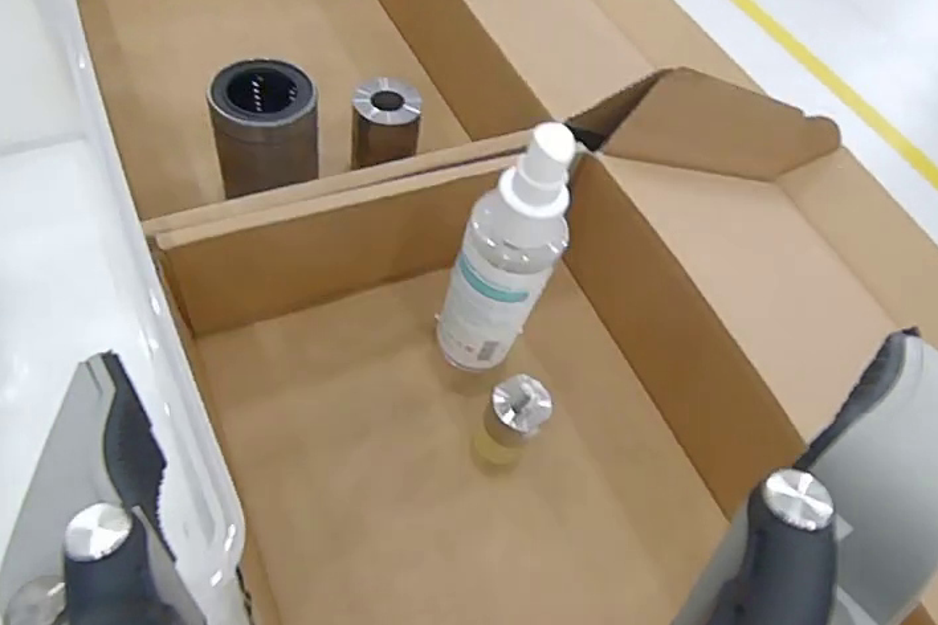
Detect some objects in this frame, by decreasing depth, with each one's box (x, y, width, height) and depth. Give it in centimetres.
1. small metal cylinder: [351, 77, 72, 92], 35.9 cm
2. small metal cylinder: [208, 60, 110, 137], 32.8 cm
3. small metal cylinder: [474, 375, 80, 92], 26.7 cm
4. clear plastic bottle: [439, 123, 136, 248], 24.1 cm

